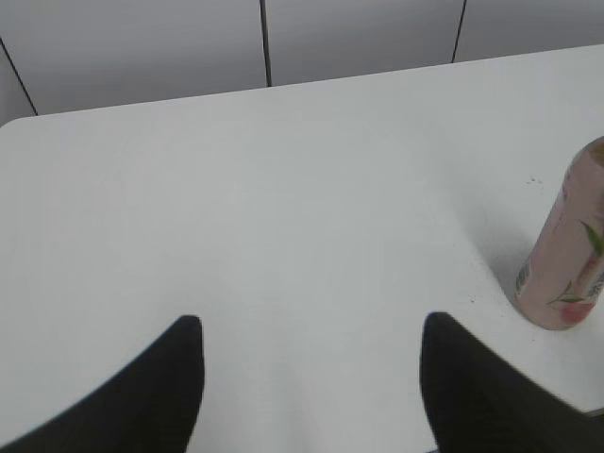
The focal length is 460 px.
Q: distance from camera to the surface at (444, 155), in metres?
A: about 0.560m
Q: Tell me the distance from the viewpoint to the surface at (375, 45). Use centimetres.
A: about 75.6cm
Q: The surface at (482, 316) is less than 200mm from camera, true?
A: no
